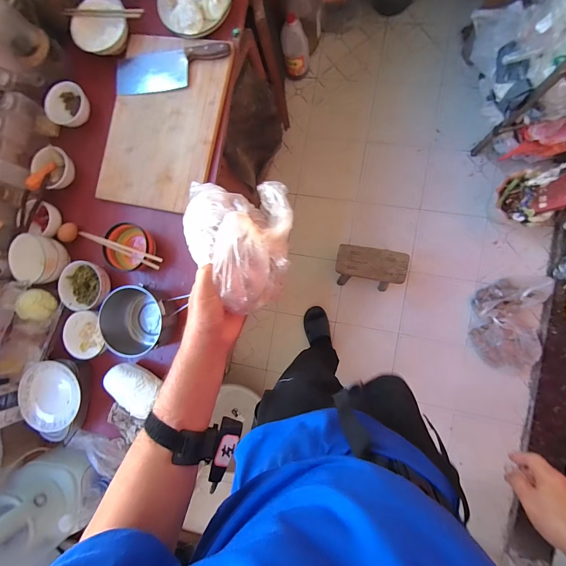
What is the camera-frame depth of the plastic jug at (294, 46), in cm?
139.6
